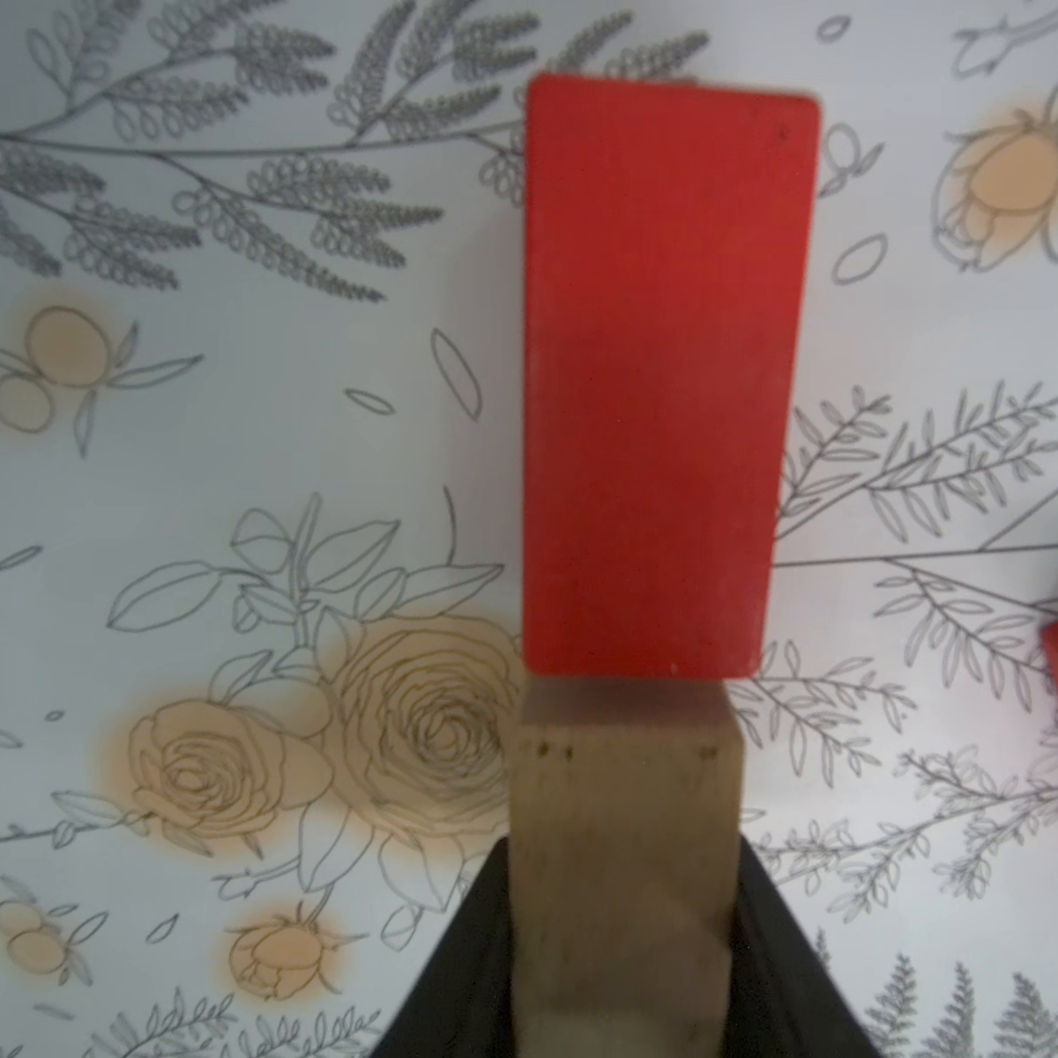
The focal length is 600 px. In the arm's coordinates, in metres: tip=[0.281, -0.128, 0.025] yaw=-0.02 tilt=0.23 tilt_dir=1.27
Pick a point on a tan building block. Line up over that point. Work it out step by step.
Tan building block: pixel (626, 825)
Where the gripper would land: (612, 861)
Error right in the picture ≈ 0.001 m
Error up in the picture ≈ 0.022 m
Picture right, in the arm's axes = (cos(yaw), sin(yaw)) = (cos(-0.02), sin(-0.02)) = (1.000, -0.020)
Picture up, in the arm's axes = (-sin(yaw), cos(yaw)) = (0.020, 1.000)
Move = error right · picture right + error up · picture up = 0.001 · (1.000, -0.020) + 0.022 · (0.020, 1.000) = (0.001, 0.022) m
Goal = tip + move = (0.281, -0.128) + (0.001, 0.022) = (0.282, -0.106) m
Length of the move = √(0.001² + 0.022²) = 0.022 m
Lined up already (within 0.02 m)? 0.022 ≥ 0.02, so no
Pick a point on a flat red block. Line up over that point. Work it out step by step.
Flat red block: pixel (663, 385)
Where the gripper would land: (612, 861)
Error right in the picture ≈ 0.005 m
Error up in the picture ≈ 0.071 m
Picture right, in the arm's axes = (cos(yaw), sin(yaw)) = (cos(-0.02), sin(-0.02)) = (1.000, -0.020)
Picture up, in the arm's axes = (-sin(yaw), cos(yaw)) = (0.020, 1.000)
Move = error right · picture right + error up · picture up = 0.005 · (1.000, -0.020) + 0.071 · (0.020, 1.000) = (0.006, 0.071) m
Goal = tip + move = (0.281, -0.128) + (0.006, 0.071) = (0.287, -0.057) m
Length of the move = √(0.006² + 0.071²) = 0.071 m
Lined up already (within 0.02 m)? 0.071 ≥ 0.02, so no
